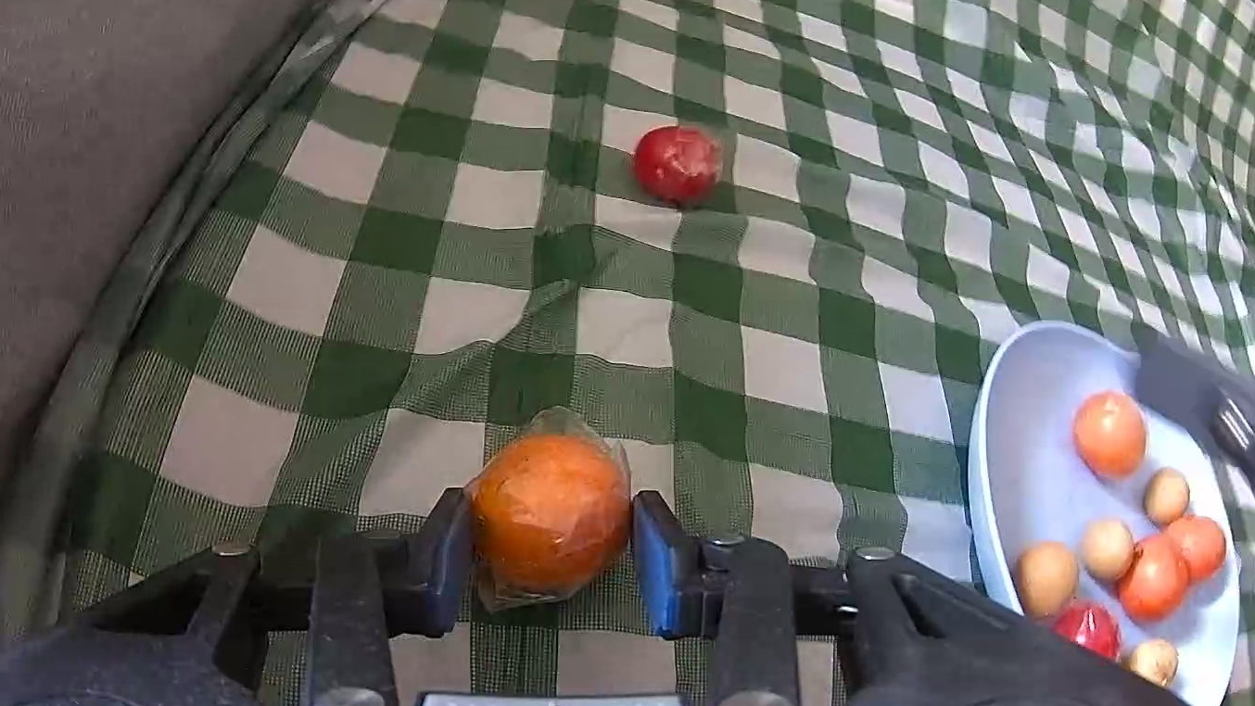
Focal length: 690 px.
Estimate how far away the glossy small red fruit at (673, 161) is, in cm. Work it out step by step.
True span ≈ 3.4 cm
Edge pixels: (636, 149), (718, 175)
Span in the image = sqrt((718 - 636)^2 + (175 - 149)^2) = 86 px
Depth = focal length * true span / span in the image = 690 * 3.4 / 86 = 27.3 cm
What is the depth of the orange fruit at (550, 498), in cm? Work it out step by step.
True span ≈ 3.5 cm
Edge pixels: (550, 434), (550, 594)
Span in the image = 594 - 434 = 160 px
Depth = focal length * true span / span in the image = 690 * 3.5 / 160 = 15.1 cm
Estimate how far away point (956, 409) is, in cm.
24.8
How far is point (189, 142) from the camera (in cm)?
20.2
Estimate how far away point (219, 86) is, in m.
0.206
